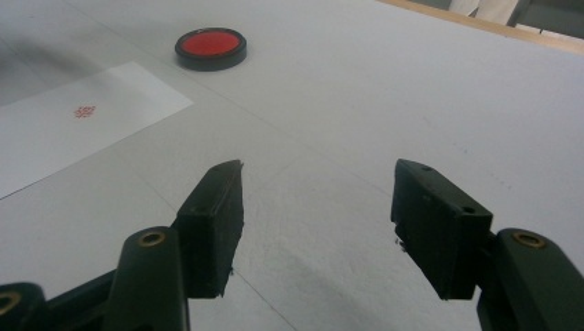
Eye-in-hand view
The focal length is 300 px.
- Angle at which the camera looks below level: 46°
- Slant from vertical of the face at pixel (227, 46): 89°
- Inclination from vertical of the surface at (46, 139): 90°
